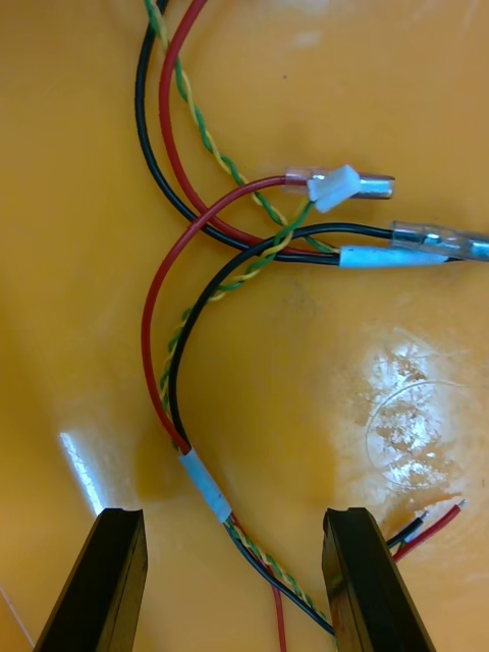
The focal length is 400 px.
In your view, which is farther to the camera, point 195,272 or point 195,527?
point 195,527

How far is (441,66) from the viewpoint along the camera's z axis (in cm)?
7.9

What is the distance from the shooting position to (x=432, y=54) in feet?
0.258

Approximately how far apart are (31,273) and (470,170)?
3.94 inches

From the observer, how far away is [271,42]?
0.256ft

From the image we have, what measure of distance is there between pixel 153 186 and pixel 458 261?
7.0cm

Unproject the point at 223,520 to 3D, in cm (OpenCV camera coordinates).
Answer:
(-0.3, 5.3, 10.8)

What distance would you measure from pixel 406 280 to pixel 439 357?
22mm

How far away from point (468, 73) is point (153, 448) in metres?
0.111

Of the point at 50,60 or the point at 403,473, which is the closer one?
the point at 50,60

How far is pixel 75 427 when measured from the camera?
10.5cm

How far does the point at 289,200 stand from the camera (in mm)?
87

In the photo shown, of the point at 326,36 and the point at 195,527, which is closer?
the point at 326,36

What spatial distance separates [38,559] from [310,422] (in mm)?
92

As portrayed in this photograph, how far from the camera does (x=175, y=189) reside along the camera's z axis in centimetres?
8.6

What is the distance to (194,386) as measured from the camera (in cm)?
10.1

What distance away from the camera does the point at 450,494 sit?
0.111 metres

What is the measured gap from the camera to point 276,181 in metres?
0.084

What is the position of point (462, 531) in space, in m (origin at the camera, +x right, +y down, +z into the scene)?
(0.066, 0.060, 0.115)

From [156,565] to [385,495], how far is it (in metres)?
0.071

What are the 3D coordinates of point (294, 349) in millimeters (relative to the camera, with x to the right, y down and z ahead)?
(14, 6, 98)
